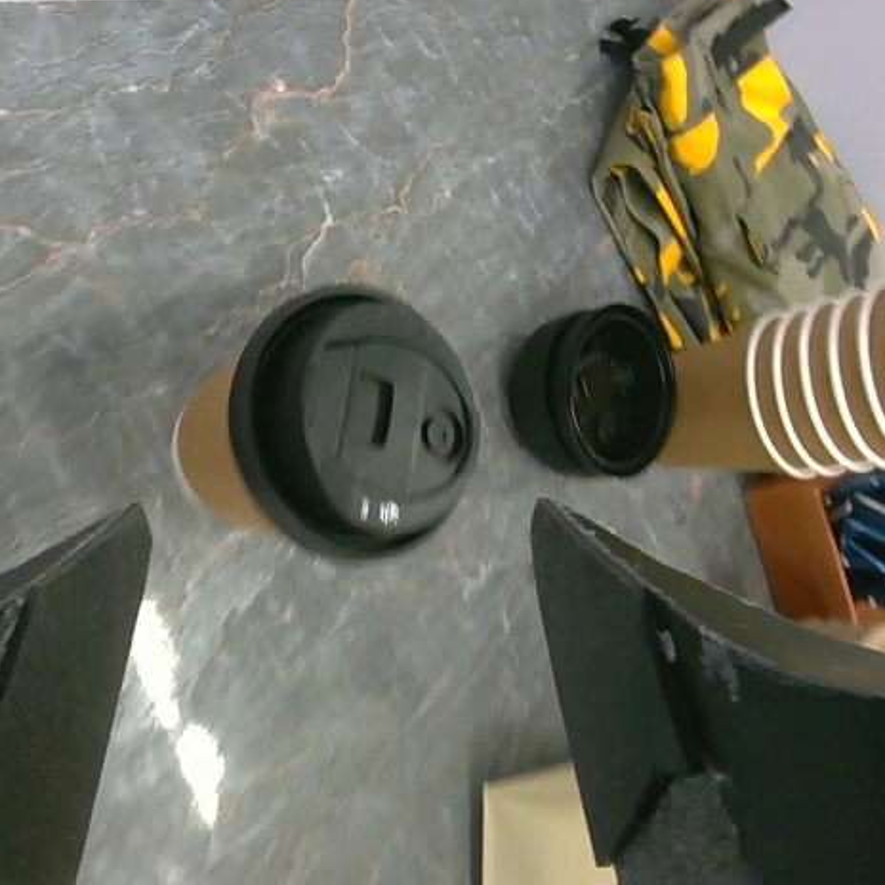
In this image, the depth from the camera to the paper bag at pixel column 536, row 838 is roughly 32.5 centimeters.
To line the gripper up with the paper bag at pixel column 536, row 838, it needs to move 8.5 centimeters right.
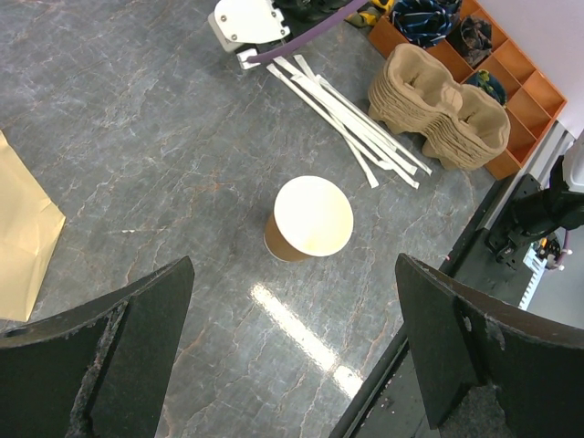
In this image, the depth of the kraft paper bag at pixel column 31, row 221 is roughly 30.0 centimeters.
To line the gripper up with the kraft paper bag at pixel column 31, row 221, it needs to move 22.4 centimeters left.
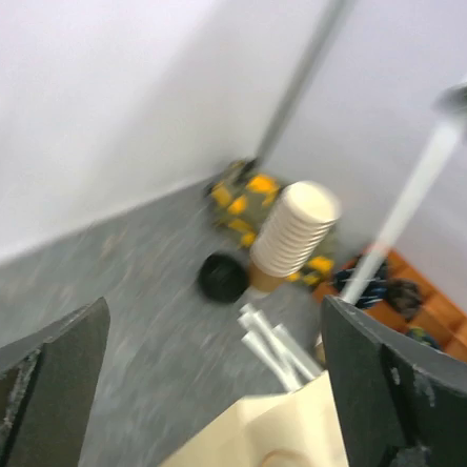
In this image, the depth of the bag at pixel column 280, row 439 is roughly 37.5 centimeters.
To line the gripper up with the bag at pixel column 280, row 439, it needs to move 5.9 centimeters right.
